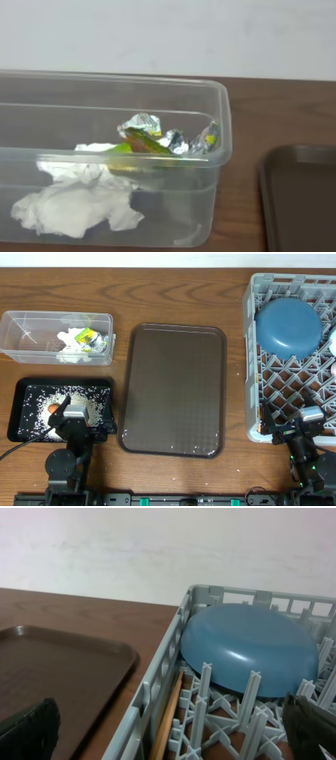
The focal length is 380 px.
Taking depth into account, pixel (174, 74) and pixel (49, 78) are 279mm apart.
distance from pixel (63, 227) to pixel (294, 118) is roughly 332mm
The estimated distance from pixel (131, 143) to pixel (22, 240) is 127mm.
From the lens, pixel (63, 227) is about 305mm away.
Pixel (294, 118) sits 495mm from the camera.
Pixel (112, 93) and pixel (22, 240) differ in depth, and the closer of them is pixel (22, 240).
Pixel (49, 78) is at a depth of 367mm.
